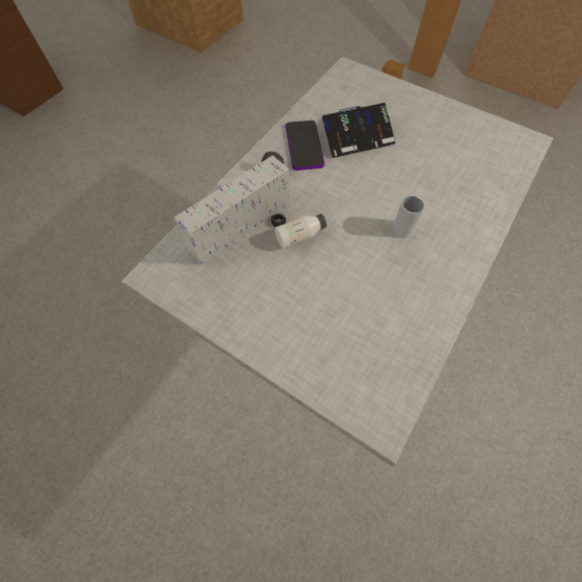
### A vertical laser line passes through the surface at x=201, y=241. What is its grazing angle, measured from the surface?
0°

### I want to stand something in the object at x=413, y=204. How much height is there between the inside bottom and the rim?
3 inches

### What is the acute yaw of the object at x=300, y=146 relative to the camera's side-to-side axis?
83°

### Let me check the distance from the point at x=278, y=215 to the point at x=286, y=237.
3 inches

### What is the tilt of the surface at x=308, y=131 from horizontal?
0°

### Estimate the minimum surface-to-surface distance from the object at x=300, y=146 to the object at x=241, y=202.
3 inches

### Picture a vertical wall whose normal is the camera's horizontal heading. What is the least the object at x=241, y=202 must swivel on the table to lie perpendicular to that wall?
49°

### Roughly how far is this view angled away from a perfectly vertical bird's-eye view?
27°

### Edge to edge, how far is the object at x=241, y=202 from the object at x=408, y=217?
9 inches

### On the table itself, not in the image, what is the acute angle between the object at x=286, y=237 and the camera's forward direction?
65°

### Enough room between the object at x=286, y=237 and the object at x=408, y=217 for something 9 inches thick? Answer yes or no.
no

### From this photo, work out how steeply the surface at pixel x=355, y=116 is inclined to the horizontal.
27°

